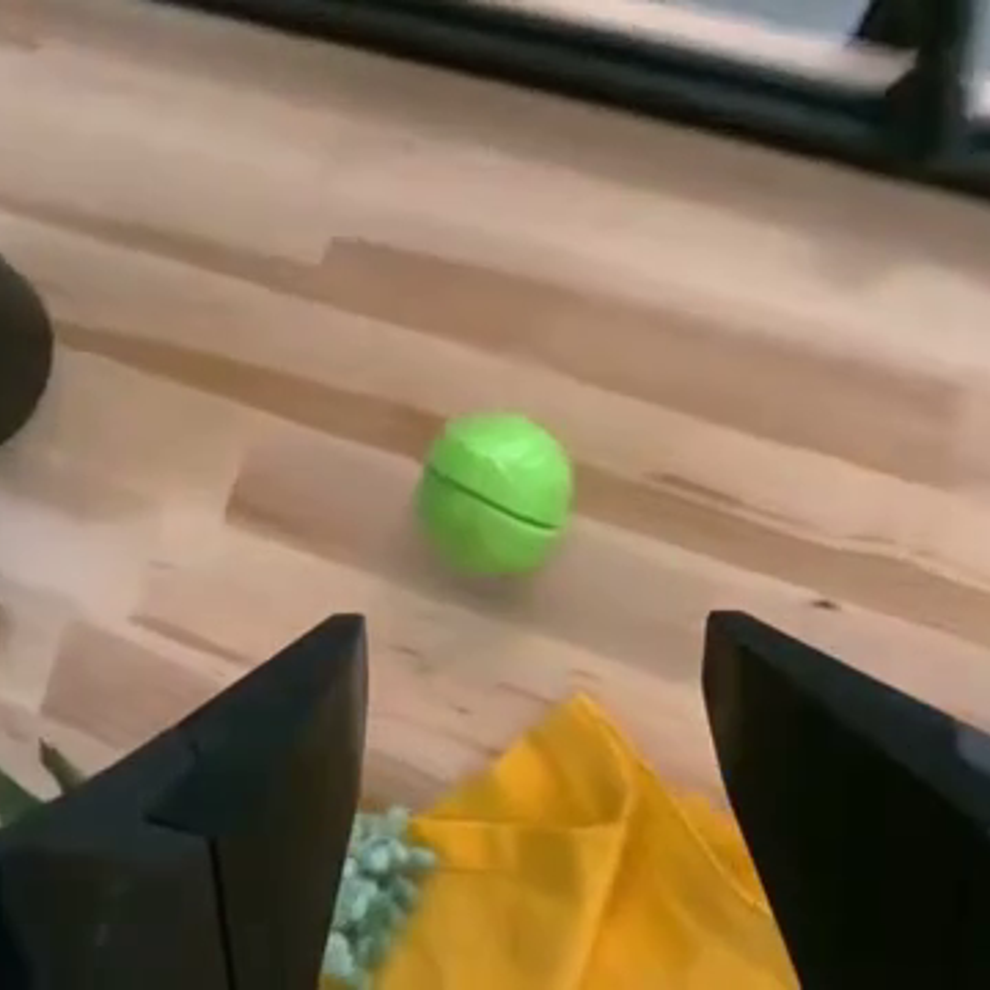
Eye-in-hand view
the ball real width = 4.8 centimeters
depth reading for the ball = 27.8 centimeters
